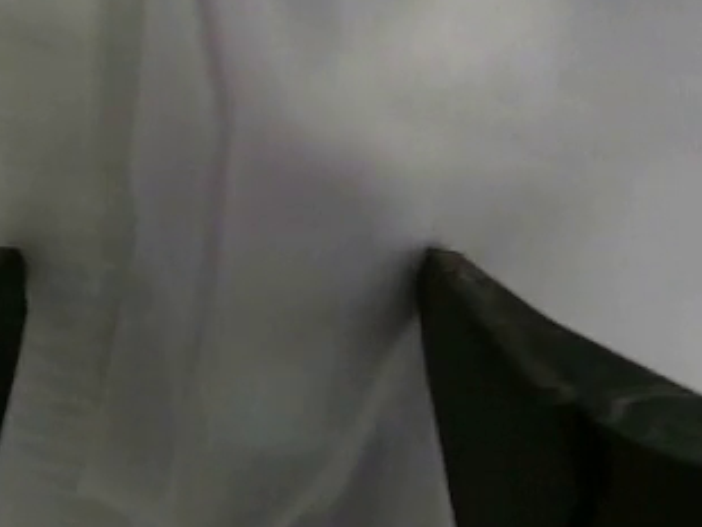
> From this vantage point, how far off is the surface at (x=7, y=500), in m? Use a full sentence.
The distance from the camera to the surface at (x=7, y=500) is 0.165 m.
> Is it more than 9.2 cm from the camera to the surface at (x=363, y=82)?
yes
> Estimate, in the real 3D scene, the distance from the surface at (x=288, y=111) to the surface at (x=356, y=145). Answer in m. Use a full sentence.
A straight line from the surface at (x=288, y=111) to the surface at (x=356, y=145) would be 0.013 m long.
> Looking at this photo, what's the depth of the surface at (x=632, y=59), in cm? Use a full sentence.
The surface at (x=632, y=59) appears at a camera distance of 15.3 cm.
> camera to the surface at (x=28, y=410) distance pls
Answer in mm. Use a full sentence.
From where the picture was taken, the surface at (x=28, y=410) is about 158 mm away.
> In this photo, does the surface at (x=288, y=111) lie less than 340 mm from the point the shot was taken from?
yes
